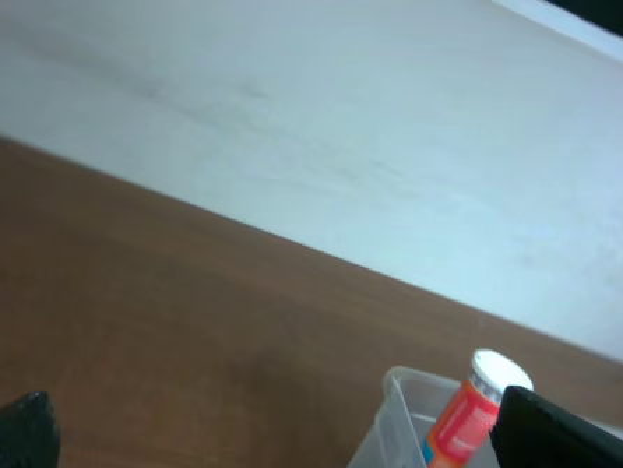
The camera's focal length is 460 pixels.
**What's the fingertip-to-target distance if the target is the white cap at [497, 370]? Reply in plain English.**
Straight-line range from the fingertips to the white cap at [497, 370]: 0.204 meters.

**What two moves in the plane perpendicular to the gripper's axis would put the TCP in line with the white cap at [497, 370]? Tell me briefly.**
Go 0.123 meters right and 0.100 meters down.

